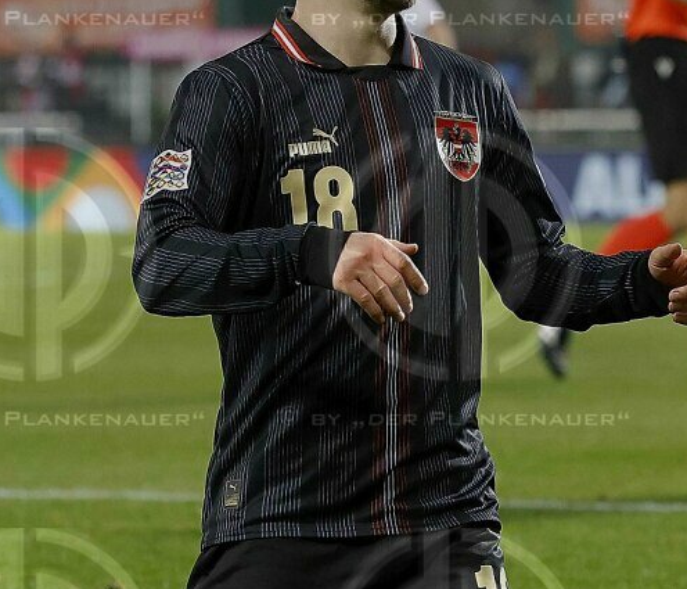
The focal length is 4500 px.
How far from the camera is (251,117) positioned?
690cm

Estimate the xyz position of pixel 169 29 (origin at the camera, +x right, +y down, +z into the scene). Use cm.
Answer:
(-202, -308, 5244)

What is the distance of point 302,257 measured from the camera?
6.20 m

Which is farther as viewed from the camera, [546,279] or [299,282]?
[546,279]

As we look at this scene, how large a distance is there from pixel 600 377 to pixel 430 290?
1347cm

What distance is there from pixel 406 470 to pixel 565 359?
14.5 m

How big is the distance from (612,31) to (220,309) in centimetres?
4183

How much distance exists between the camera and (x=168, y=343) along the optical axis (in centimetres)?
2480

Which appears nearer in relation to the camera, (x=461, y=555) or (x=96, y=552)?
(x=461, y=555)

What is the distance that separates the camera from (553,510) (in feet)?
43.3

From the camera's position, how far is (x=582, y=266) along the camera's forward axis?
729 cm

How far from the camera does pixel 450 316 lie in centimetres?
711

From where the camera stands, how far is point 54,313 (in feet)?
92.4

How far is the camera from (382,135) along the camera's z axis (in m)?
7.04

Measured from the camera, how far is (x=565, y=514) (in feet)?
42.7

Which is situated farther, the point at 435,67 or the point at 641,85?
the point at 641,85

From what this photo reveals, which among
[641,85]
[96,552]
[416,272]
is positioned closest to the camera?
[416,272]

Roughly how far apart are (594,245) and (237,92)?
27895 millimetres

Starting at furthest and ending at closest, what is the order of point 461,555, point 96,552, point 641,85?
point 641,85 > point 96,552 > point 461,555

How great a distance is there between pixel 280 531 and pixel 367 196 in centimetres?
54

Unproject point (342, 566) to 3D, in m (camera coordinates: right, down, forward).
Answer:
(0.00, 0.41, 6.85)

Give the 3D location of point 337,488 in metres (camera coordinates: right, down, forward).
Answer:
(-0.01, 0.30, 6.87)

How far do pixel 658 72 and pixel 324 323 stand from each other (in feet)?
41.1
